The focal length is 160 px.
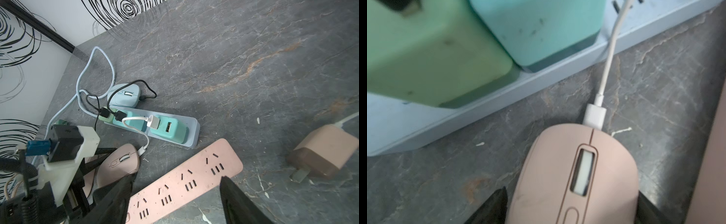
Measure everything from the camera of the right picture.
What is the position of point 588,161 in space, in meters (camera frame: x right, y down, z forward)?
(0.019, 0.021, 0.074)

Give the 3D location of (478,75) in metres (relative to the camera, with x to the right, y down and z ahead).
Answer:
(-0.025, -0.013, 0.065)

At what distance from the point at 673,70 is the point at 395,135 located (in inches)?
6.43

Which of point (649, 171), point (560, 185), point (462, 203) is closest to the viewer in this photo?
point (560, 185)

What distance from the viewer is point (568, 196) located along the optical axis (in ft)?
0.232

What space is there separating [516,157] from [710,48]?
143 mm

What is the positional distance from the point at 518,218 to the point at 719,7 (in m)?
0.168

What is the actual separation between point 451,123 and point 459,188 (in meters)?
0.044

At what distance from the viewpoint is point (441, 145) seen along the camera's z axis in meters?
0.122

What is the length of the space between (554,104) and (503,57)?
2.08 inches

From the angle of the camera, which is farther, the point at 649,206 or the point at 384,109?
the point at 384,109

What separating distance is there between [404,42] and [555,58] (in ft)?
0.164

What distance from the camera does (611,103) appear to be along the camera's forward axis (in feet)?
0.338

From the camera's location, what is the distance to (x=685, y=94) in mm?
95

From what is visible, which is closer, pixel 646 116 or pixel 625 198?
pixel 625 198

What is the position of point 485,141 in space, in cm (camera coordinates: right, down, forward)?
(-3.9, 1.8, 11.7)

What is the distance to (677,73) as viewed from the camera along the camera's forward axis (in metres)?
0.096

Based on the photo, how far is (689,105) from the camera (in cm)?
9.4

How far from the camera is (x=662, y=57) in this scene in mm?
99

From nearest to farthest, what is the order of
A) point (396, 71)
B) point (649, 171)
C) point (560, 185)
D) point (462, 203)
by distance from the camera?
point (396, 71) < point (560, 185) < point (649, 171) < point (462, 203)

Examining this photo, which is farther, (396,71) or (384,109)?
(384,109)

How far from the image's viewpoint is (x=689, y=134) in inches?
3.64

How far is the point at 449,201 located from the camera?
11.7 centimetres
